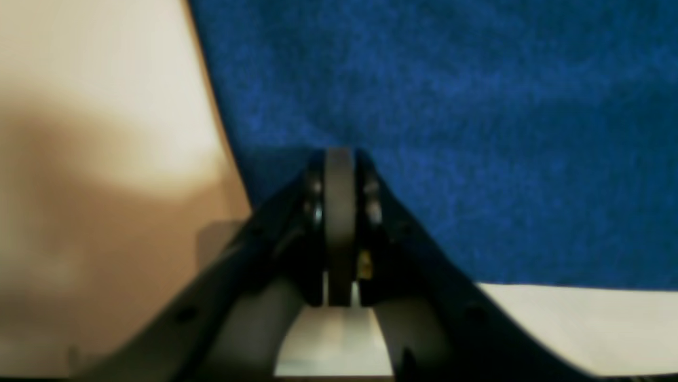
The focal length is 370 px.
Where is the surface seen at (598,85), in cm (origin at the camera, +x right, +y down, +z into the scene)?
(8.7, -3.5, 12.3)

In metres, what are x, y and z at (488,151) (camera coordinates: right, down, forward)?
(0.053, -0.014, 0.130)

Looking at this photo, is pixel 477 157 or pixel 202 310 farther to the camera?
pixel 477 157

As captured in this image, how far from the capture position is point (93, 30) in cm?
14.1

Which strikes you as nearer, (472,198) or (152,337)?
(152,337)

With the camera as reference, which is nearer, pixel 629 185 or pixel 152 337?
pixel 152 337

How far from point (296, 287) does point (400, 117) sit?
0.07m

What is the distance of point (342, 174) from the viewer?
10.6 cm

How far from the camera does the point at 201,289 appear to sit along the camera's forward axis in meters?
0.07

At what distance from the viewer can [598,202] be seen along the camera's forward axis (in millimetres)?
128

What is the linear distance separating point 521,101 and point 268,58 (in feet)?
0.29

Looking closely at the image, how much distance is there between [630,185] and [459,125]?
61 mm

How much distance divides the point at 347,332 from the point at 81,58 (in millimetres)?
149

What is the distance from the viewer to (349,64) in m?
0.13

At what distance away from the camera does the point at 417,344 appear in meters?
0.07

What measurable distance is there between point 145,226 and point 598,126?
0.17 meters

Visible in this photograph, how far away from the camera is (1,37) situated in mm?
148

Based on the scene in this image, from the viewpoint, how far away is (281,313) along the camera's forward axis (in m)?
0.09

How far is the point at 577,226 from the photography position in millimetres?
131

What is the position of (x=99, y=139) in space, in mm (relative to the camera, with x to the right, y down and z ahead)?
(-97, -21, 148)

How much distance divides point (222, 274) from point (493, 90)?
106mm
